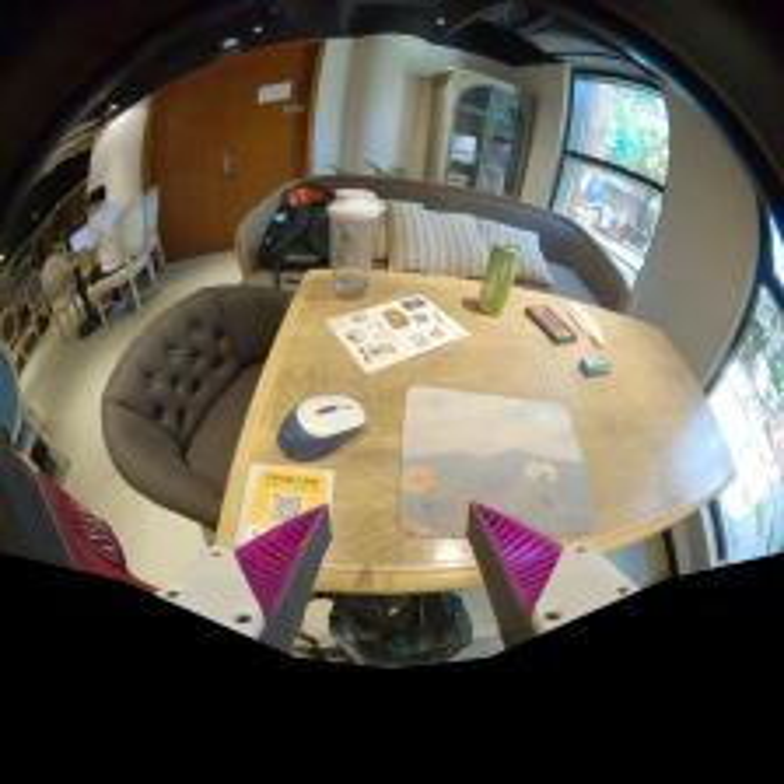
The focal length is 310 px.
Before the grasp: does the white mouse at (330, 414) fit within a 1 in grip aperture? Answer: no
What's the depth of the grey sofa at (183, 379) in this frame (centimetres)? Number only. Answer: 62.8
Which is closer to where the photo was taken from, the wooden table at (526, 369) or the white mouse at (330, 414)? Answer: white mouse
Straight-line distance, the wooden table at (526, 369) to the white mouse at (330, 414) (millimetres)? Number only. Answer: 338
